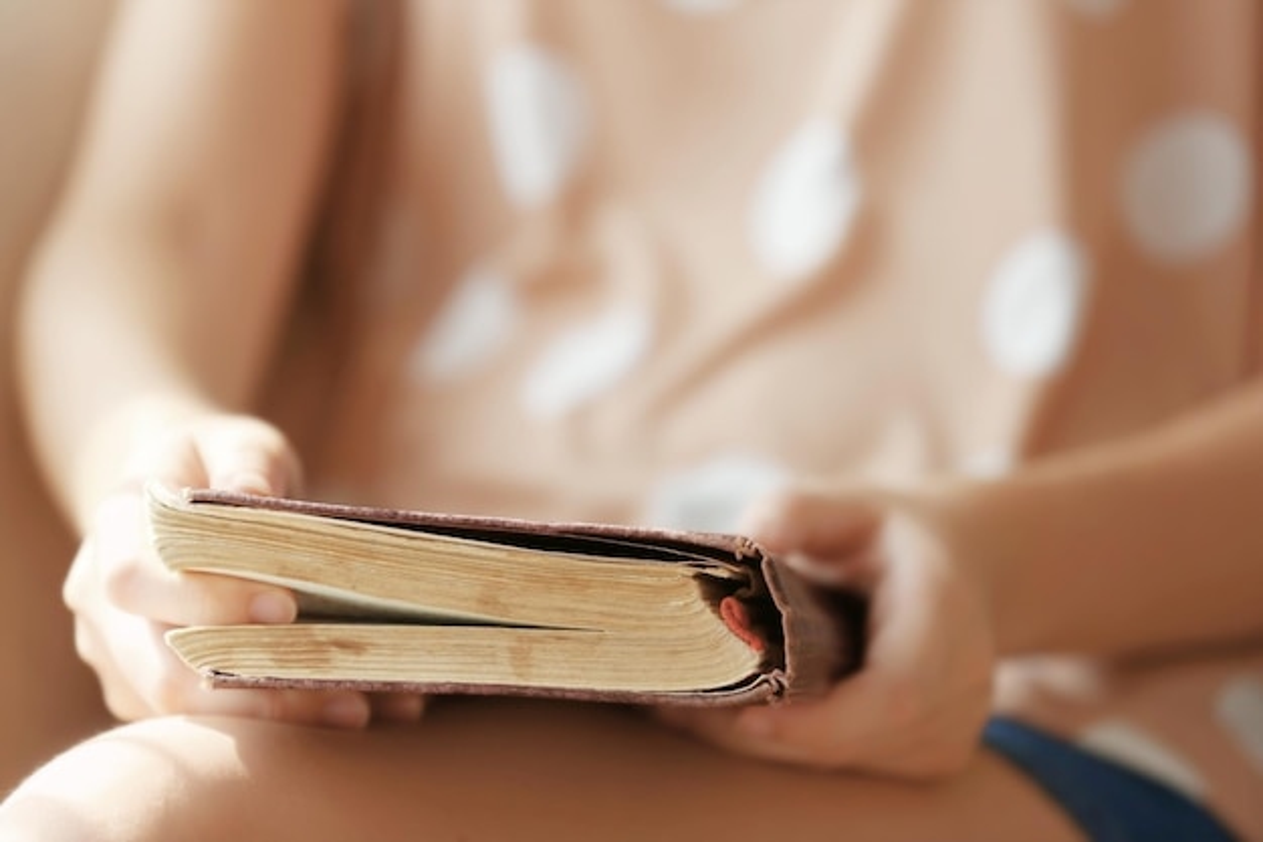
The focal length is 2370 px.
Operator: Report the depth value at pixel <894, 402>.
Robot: The depth is 28.9 in.
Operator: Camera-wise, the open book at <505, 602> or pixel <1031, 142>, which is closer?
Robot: I'd say the open book at <505, 602>.
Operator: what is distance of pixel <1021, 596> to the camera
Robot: Roughly 25.3 in.
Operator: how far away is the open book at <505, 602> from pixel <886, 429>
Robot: They're about 10.5 in apart.
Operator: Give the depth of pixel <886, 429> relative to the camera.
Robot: 28.9 in or so.
